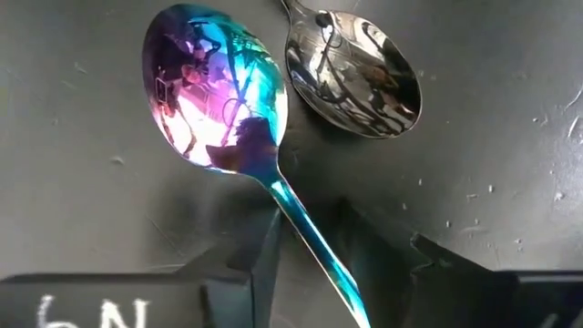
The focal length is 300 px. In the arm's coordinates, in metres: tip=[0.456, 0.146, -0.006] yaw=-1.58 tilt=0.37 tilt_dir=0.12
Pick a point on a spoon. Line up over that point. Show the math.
Spoon: pixel (349, 68)
Going straight down, the gripper lands at: (318, 211)
Offset right in the image ~ 0.009 m
Offset up in the image ~ 0.046 m
Image right, in the arm's axes = (cos(yaw), sin(yaw)) = (cos(-1.58), sin(-1.58)) = (-0.009, -1.000)
Image up, in the arm's axes = (-sin(yaw), cos(yaw)) = (1.000, -0.009)
Move = offset right * image right + offset up * image up = 0.009 * (-0.009, -1.000) + 0.046 * (1.000, -0.009) = (0.046, -0.009) m
Goal = tip + move = (0.456, 0.146) + (0.046, -0.009) = (0.502, 0.137) m
Length of the move = sqrt(0.046**2 + (-0.009)**2) = 0.047 m
Lined up before the move (within 0.02 m)? 0.047 >= 0.02, so no
